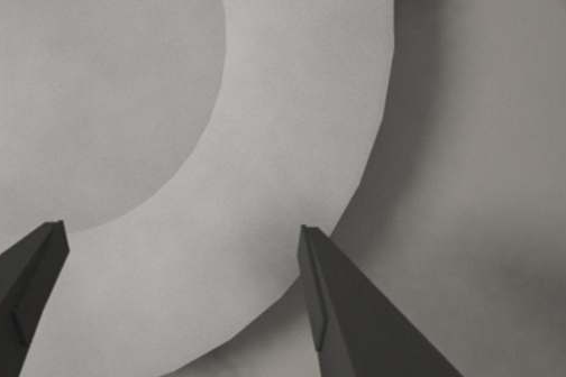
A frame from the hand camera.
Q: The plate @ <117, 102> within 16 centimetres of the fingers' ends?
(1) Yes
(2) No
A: (1) Yes
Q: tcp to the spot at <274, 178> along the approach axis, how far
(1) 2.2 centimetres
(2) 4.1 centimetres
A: (2) 4.1 centimetres
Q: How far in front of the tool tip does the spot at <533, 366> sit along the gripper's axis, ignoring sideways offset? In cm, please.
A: 1.2 centimetres
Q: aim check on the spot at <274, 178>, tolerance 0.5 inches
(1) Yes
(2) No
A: (2) No
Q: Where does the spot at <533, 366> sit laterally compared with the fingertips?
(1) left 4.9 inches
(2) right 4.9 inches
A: (2) right 4.9 inches
